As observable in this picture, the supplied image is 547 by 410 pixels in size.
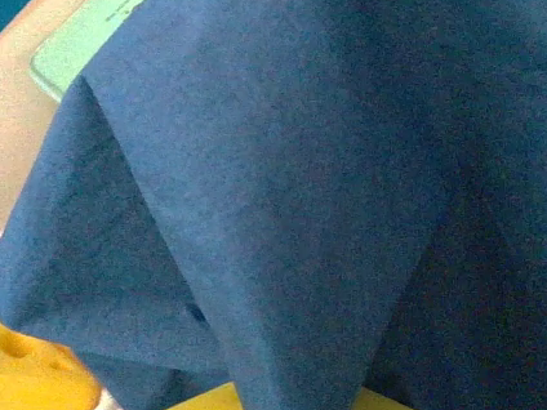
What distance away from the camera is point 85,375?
0.515 ft

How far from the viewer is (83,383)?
6.08 inches

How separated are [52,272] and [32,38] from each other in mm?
644

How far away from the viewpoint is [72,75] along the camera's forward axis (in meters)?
0.56

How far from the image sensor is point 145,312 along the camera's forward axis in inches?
3.48

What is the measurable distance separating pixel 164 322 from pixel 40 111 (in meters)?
0.66

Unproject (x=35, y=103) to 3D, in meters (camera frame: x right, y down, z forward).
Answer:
(-0.308, -0.131, 0.662)

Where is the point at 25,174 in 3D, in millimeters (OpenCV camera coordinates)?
(-336, -41, 692)

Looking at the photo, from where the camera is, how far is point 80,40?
0.59m

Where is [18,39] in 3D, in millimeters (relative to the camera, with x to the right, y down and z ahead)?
(-308, -200, 620)

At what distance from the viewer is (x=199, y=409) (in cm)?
7.5

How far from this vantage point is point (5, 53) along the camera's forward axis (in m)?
0.62

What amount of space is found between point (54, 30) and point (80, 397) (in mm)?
591

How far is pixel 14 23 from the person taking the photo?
0.61 meters

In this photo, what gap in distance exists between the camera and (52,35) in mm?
630

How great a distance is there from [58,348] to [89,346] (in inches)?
3.21
